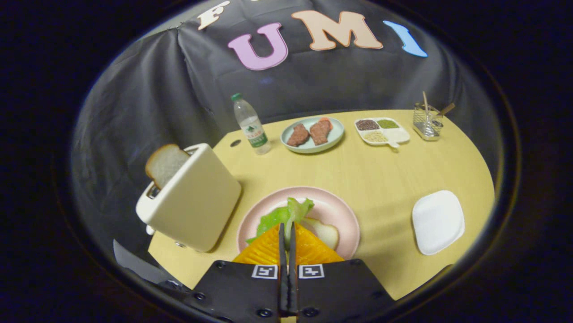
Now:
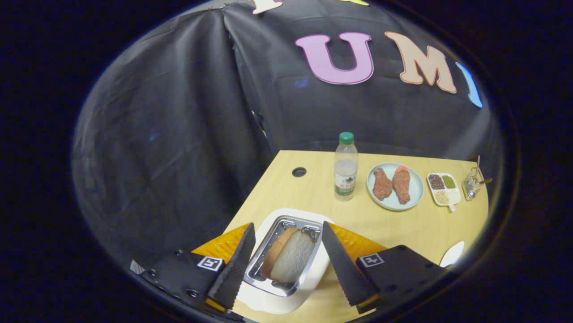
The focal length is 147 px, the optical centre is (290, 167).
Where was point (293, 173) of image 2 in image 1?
[231, 145]
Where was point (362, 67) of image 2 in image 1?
[278, 50]
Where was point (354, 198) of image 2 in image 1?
[272, 150]
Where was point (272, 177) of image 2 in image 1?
[215, 152]
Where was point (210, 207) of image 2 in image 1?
hidden
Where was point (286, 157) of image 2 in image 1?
[231, 136]
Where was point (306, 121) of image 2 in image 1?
hidden
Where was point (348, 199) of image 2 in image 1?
[265, 152]
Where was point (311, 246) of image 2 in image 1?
[183, 158]
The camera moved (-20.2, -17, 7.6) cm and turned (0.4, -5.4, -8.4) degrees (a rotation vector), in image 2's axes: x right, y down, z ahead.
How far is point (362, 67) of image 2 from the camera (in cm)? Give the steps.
In image 1: (278, 50)
Lens distortion: too large to triangulate
Estimated depth ≈ 38.2 cm
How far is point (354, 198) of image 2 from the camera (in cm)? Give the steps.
In image 1: (272, 150)
Lens distortion: too large to triangulate
Estimated depth ≈ 41.3 cm
